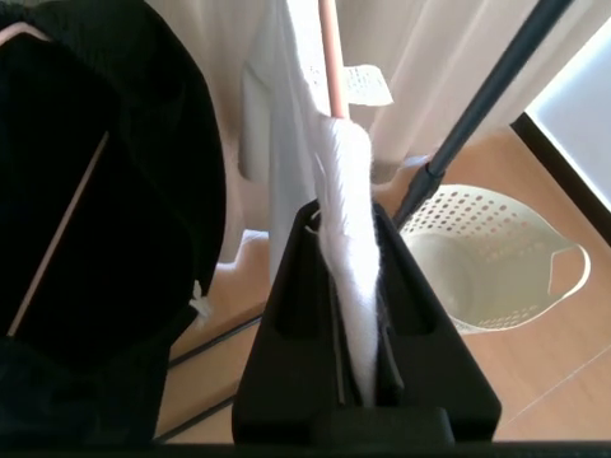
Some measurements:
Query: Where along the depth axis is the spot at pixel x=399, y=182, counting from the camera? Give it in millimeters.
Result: around 1299 mm
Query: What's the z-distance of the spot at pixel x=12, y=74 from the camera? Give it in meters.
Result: around 0.222 m
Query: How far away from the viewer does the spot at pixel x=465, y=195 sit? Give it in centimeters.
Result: around 111.0 cm
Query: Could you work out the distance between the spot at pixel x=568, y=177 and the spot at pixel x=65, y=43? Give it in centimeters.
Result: around 149.6 cm
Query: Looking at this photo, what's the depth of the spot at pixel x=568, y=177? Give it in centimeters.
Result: around 133.9 cm
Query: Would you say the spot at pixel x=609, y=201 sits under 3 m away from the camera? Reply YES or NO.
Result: YES
